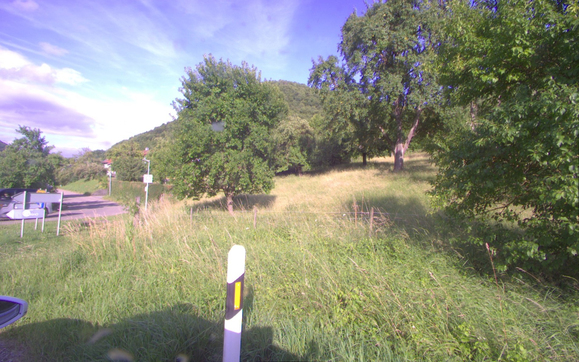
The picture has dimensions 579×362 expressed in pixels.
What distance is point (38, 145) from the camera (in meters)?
23.9

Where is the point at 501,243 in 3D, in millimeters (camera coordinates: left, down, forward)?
(-3430, 892, 4808)

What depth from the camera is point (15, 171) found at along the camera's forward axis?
70.2 ft

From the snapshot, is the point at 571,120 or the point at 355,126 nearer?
the point at 571,120

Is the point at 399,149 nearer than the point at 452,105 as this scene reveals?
No

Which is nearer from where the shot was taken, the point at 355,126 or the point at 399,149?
the point at 399,149

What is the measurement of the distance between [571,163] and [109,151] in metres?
72.5

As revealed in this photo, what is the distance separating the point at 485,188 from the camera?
14.9 ft

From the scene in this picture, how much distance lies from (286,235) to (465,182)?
4.18 meters

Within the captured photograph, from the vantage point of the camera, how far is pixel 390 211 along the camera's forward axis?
12807mm

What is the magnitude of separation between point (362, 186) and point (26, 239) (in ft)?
56.4

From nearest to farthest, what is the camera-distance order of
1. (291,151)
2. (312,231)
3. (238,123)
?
(312,231) → (238,123) → (291,151)

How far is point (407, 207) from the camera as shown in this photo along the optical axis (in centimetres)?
1302

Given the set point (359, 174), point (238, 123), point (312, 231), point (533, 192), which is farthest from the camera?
point (359, 174)

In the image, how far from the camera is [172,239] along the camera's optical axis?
313 inches

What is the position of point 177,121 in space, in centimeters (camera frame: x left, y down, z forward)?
(518, -289, 1365)

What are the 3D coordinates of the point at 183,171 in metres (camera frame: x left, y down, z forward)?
(4.69, -0.62, 13.02)

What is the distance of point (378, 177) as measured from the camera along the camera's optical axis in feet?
79.7

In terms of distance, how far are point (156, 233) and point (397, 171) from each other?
22.1m

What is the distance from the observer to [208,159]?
13.1 m

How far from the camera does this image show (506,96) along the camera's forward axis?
187 inches

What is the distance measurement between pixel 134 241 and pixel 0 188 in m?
18.1

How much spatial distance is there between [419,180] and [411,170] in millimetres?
5276
